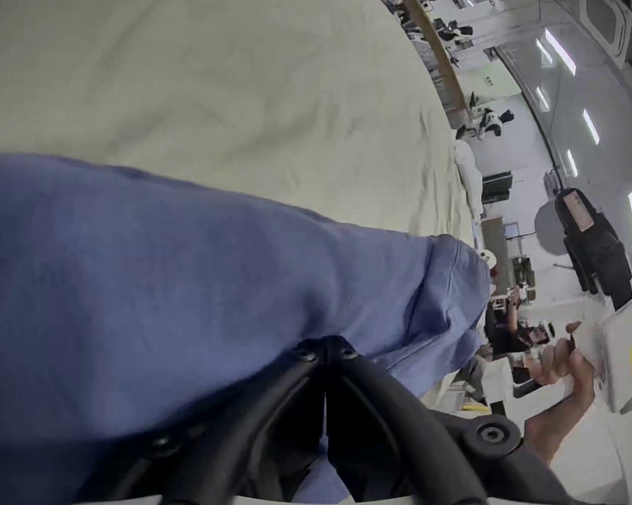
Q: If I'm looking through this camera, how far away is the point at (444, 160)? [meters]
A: 0.414 m
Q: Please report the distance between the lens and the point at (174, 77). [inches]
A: 2.5 in
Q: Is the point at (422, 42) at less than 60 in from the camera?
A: no
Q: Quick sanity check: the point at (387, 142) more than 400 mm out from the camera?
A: no
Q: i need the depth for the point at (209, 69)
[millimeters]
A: 76 mm
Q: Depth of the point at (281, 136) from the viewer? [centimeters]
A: 11.4 cm
